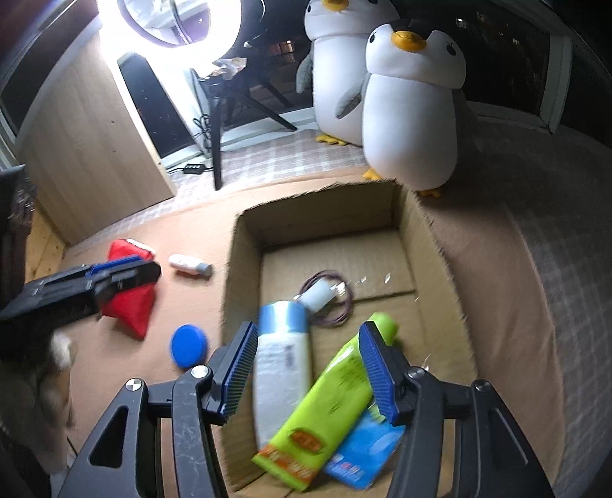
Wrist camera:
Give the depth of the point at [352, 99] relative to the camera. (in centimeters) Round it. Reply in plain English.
Estimated at 23 centimeters.
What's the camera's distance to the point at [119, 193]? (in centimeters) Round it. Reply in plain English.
38 centimeters, roughly.
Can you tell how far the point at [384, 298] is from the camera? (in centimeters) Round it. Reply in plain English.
Roughly 21 centimeters from the viewpoint.
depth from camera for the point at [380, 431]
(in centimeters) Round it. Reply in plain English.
Its depth is about 14 centimeters.
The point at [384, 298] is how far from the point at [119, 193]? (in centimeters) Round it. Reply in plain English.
55 centimeters or so.
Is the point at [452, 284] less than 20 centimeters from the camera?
yes
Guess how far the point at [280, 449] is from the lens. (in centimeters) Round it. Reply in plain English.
Its depth is about 13 centimeters.
